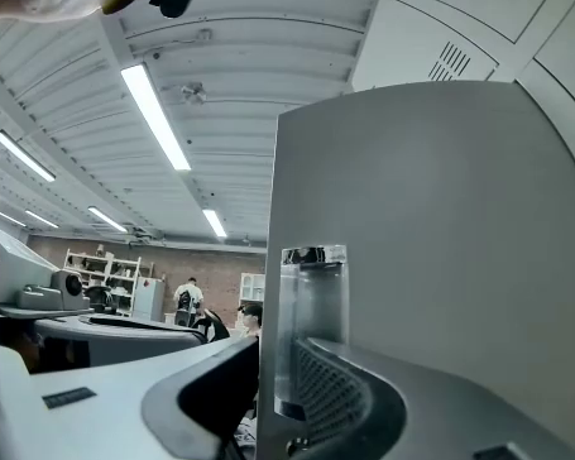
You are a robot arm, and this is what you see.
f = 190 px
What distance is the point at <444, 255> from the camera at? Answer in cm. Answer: About 9.2 cm
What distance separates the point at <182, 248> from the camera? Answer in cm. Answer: About 445.9 cm
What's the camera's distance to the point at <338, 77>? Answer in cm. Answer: About 136.8 cm
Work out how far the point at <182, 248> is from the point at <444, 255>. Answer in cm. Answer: About 518.0 cm
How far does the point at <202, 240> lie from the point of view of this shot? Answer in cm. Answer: About 438.5 cm
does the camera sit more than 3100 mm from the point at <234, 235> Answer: Yep
